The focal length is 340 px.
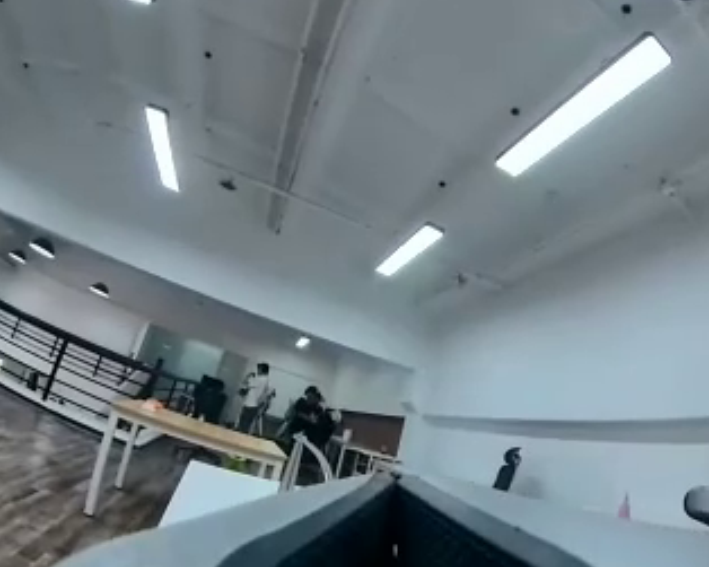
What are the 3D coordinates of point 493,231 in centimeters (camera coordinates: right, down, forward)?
(144.0, -55.8, 335.2)

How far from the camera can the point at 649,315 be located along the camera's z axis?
77.85 inches

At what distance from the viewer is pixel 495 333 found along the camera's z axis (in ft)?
12.03

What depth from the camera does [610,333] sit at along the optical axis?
2256mm

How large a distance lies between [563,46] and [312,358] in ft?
17.79

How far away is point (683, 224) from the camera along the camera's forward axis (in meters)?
1.88

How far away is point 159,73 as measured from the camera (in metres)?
2.98

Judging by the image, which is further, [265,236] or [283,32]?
[265,236]

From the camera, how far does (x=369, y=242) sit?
173.35 inches

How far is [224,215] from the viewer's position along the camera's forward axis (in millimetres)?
4566

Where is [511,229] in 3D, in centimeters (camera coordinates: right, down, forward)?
(158.4, -57.0, 322.0)

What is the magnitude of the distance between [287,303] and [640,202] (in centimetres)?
402.2

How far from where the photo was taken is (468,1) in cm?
169.1

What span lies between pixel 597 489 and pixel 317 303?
3790 millimetres

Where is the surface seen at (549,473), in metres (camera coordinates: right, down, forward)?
(1.647, 1.619, 2.358)

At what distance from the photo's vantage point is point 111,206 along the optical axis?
405.5 cm

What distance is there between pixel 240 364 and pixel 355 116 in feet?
13.89

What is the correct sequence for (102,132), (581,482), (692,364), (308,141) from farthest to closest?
(102,132), (308,141), (581,482), (692,364)

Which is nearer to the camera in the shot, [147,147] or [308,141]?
[308,141]

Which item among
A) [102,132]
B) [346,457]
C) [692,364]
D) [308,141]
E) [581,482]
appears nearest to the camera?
[692,364]

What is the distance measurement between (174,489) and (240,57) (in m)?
3.85

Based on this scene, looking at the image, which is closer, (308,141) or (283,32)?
(283,32)

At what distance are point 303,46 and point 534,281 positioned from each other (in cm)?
308.2
